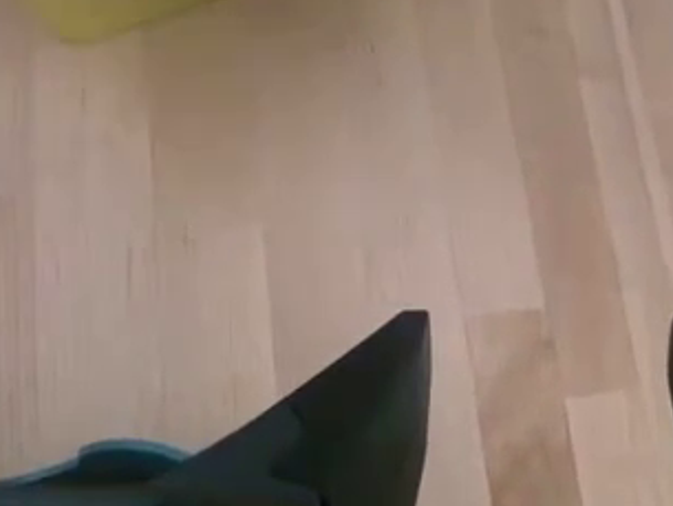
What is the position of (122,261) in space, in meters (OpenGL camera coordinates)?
(-0.093, -0.004, -0.346)

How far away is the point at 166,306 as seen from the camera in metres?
0.34

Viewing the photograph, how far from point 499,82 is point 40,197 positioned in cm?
24.3

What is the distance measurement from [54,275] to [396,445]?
11.27 inches

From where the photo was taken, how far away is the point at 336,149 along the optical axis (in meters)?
0.38

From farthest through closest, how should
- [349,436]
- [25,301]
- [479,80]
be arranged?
1. [479,80]
2. [25,301]
3. [349,436]

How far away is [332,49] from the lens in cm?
39.5

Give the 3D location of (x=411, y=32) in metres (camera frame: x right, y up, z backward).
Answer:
(0.043, 0.126, -0.407)

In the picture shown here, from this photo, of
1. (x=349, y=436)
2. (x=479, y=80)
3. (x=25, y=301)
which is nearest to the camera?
(x=349, y=436)

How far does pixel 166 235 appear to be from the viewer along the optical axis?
0.35 meters

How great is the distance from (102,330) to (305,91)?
0.501 feet

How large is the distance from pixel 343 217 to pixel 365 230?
0.042 feet

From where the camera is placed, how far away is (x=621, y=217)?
1.305ft

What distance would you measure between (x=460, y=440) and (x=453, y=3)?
25.0 cm

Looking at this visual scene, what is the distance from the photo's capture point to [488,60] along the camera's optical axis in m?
0.41

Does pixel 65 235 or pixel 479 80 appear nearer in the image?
pixel 65 235

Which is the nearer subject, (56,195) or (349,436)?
(349,436)

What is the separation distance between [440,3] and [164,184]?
0.622ft

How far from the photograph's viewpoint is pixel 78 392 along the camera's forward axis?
0.33m

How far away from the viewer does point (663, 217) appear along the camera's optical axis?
402 millimetres

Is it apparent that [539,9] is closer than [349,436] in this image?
No

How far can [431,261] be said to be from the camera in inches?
14.59

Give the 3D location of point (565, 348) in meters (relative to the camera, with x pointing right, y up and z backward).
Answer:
(0.122, -0.051, -0.370)
